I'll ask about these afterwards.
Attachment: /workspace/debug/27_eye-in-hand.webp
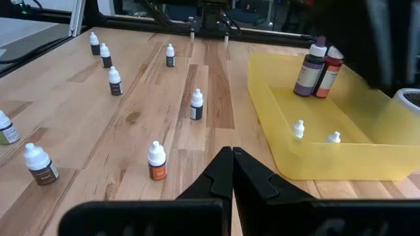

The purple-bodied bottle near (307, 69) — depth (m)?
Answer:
0.402
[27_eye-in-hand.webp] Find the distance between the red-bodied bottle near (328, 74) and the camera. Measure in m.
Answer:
0.402
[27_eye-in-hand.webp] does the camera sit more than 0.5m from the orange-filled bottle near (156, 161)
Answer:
No
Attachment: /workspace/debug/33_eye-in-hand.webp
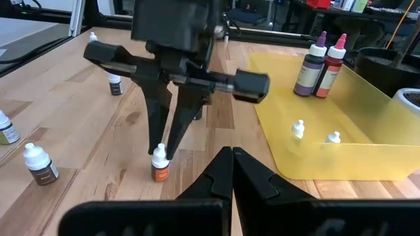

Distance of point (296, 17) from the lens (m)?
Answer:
3.143
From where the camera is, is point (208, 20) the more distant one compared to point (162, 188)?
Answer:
No
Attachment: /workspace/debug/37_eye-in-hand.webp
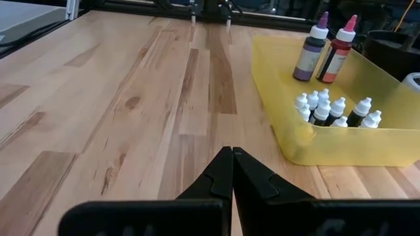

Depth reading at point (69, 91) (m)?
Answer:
0.315
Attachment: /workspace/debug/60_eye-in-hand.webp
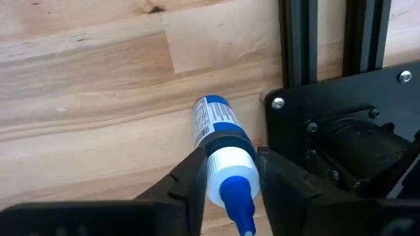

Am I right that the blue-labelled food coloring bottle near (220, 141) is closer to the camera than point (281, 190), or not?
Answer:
No
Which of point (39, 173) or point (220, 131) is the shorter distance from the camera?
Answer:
point (220, 131)
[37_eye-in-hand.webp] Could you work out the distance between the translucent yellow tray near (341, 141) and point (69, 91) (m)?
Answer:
0.367
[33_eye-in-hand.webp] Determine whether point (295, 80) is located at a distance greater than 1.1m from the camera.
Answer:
No
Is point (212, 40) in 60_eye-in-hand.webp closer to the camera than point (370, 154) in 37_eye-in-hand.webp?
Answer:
Yes
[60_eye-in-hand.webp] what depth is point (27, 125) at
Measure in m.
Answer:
0.174
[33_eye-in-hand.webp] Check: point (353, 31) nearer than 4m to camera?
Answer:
Yes
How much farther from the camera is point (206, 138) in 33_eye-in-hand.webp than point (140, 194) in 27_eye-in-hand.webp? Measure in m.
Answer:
0.081
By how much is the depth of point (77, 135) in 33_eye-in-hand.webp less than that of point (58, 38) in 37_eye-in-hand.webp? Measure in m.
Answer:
0.182
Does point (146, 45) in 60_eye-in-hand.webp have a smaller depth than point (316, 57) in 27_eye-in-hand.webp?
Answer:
Yes
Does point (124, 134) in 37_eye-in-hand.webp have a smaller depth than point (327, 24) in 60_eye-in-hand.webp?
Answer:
No
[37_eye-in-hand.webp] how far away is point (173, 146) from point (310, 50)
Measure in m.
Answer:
0.297
